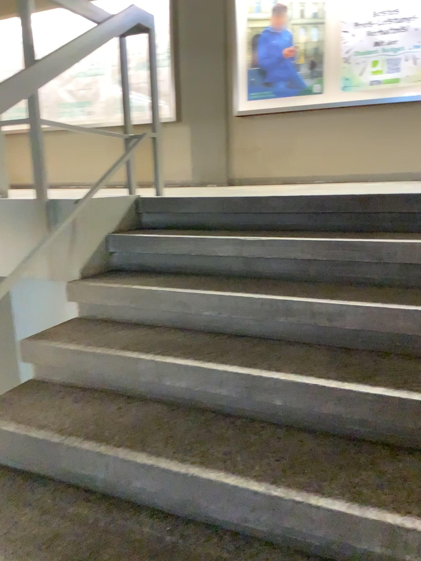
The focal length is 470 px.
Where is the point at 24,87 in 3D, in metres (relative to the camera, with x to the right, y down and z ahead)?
(-0.65, -0.66, 1.64)

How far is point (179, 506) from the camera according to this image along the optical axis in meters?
1.27

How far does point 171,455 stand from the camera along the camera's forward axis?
4.12ft

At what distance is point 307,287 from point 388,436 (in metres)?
0.61

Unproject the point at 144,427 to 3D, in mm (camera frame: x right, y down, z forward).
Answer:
(-195, 461, 1404)

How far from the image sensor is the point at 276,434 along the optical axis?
4.43 ft

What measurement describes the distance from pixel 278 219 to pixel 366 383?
3.42ft

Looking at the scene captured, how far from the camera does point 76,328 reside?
6.01 feet

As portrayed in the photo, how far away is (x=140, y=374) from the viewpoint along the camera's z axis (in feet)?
5.08

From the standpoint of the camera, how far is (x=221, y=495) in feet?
3.79

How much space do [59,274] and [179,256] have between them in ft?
1.68

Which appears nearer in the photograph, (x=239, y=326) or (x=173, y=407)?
(x=173, y=407)

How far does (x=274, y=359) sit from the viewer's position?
1480 mm

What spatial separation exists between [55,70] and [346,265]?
1.32 meters

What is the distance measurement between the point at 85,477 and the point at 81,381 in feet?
1.38

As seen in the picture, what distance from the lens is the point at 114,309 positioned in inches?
73.9

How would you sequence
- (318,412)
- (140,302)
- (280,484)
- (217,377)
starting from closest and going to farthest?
(280,484) < (318,412) < (217,377) < (140,302)

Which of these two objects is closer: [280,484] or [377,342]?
[280,484]

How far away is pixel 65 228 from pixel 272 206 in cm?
97

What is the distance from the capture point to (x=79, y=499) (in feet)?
4.40

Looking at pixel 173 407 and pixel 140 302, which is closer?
pixel 173 407

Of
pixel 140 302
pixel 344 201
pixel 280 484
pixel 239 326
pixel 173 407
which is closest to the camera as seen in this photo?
pixel 280 484

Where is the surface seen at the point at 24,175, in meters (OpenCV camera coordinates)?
(-0.98, -0.53, 2.47)
